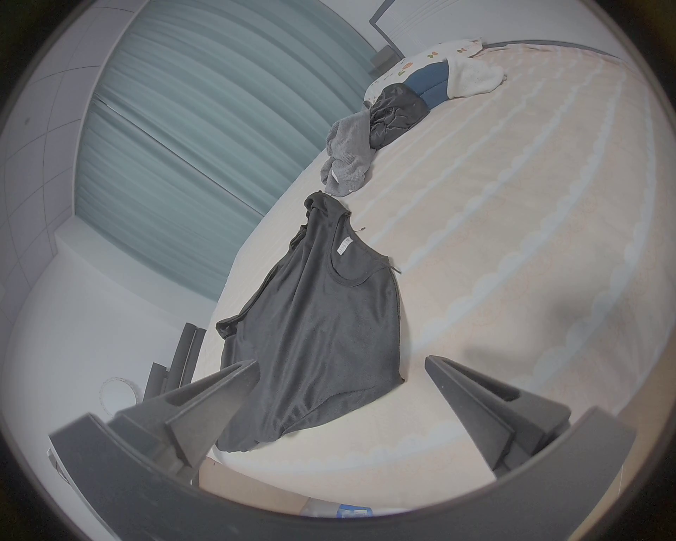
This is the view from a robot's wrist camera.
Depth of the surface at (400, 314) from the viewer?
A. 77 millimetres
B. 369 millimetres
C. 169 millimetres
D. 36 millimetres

C

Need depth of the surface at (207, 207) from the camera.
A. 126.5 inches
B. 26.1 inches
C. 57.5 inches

C

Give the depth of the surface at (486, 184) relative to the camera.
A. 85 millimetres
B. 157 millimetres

B

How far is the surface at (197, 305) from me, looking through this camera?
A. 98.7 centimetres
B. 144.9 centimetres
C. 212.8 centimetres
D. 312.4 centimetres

C

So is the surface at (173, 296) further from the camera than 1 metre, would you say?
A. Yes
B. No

A

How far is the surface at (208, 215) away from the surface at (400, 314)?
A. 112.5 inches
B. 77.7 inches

B

